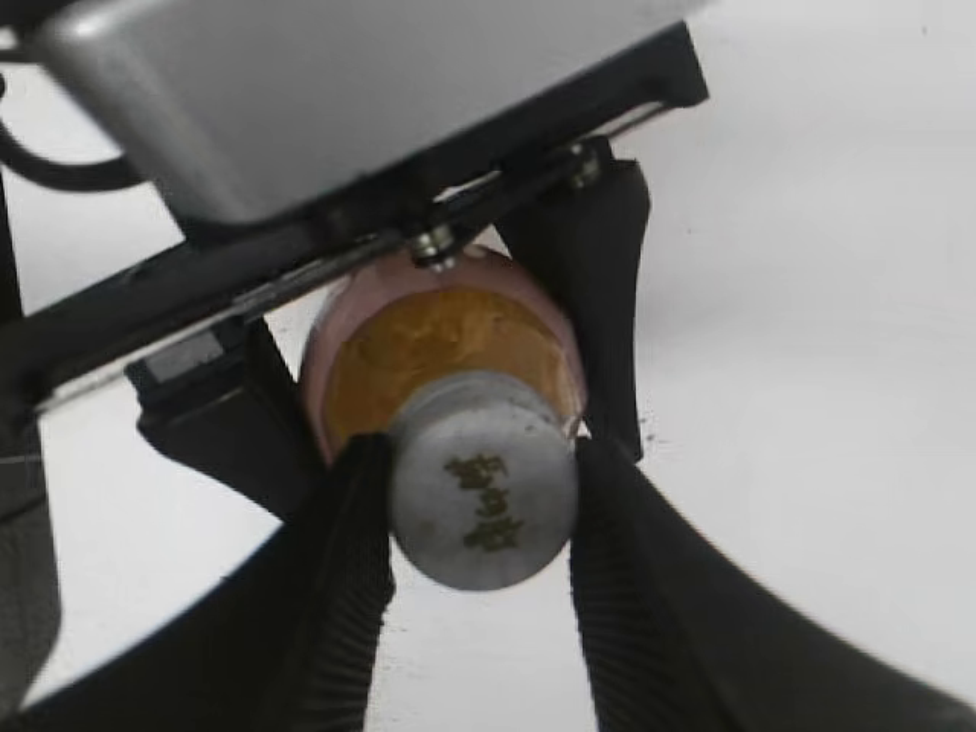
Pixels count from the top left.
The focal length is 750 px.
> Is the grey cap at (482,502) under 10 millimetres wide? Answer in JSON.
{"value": false}
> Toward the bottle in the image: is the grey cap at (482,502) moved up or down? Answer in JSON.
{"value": "up"}
